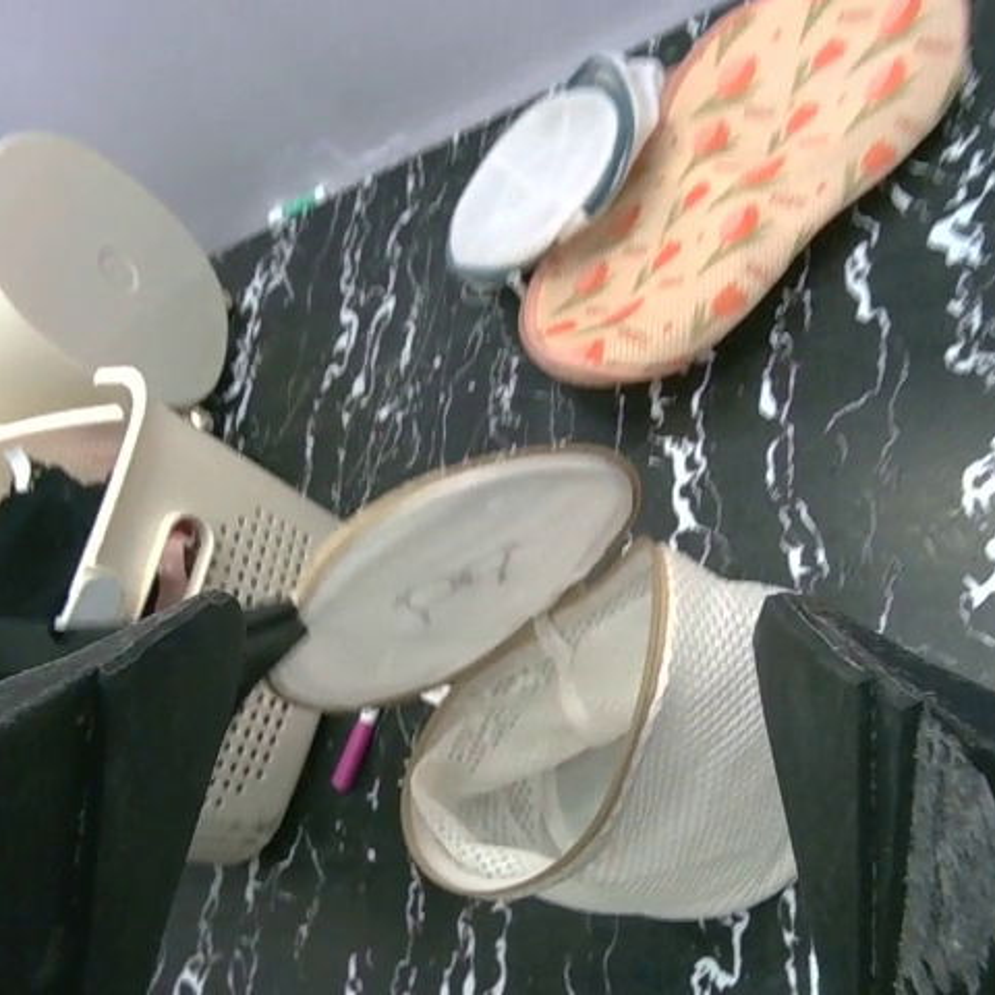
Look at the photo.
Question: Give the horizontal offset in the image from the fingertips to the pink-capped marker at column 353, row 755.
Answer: left 10.5 cm

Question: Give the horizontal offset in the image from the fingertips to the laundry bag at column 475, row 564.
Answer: left 1.5 cm

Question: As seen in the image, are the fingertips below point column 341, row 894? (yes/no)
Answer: no

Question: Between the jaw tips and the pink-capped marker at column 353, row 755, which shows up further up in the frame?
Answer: the jaw tips

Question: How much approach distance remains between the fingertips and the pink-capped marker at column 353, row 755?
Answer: 14.9 cm

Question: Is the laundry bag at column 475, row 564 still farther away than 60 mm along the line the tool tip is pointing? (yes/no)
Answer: yes

